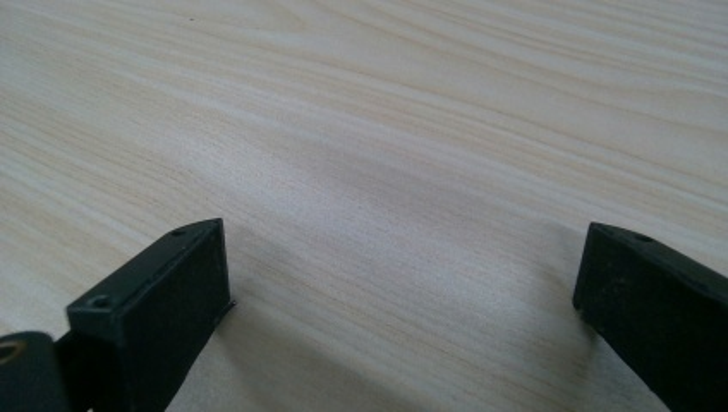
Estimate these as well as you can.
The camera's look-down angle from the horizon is 63 deg.
